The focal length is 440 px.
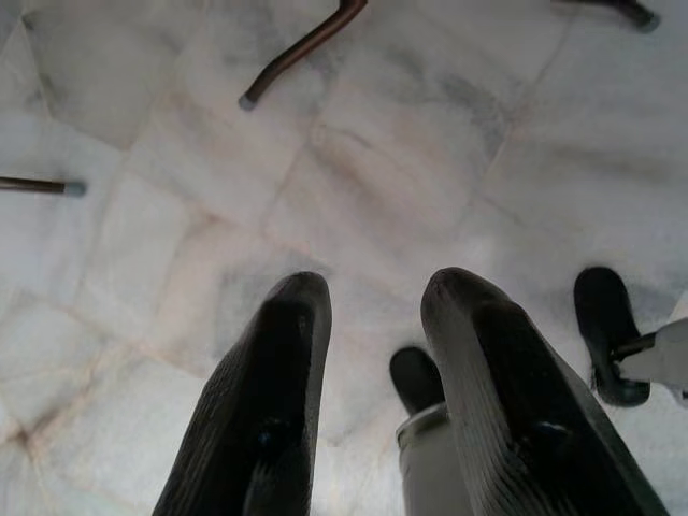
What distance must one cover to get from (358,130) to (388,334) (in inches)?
12.75

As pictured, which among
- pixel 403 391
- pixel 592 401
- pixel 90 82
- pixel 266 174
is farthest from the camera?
pixel 90 82

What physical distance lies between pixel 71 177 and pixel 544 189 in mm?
795

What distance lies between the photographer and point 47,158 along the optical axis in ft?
2.59

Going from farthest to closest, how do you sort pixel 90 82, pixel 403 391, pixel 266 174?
pixel 90 82
pixel 266 174
pixel 403 391

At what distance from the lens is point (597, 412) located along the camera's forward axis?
64mm

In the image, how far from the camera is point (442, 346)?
89 millimetres

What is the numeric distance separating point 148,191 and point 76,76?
29.9 centimetres

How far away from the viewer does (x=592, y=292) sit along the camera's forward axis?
62.4cm

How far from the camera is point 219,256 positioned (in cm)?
70.7

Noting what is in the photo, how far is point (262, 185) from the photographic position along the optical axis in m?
0.71

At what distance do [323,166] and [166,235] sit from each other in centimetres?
28.5

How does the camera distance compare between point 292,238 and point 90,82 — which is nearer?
point 292,238

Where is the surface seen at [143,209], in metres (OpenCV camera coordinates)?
(-0.346, -0.084, 0.734)

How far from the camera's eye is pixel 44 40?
84.0cm

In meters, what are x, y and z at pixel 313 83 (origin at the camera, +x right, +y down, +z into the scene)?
(-0.058, -0.285, 0.709)

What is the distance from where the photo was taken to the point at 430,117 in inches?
26.93

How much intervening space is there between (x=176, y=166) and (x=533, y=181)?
574mm

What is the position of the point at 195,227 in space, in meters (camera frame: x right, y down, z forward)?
(-0.252, -0.052, 0.716)

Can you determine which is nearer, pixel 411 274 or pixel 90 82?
pixel 411 274

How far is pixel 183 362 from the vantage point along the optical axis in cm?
70.4

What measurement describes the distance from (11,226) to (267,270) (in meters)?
0.48
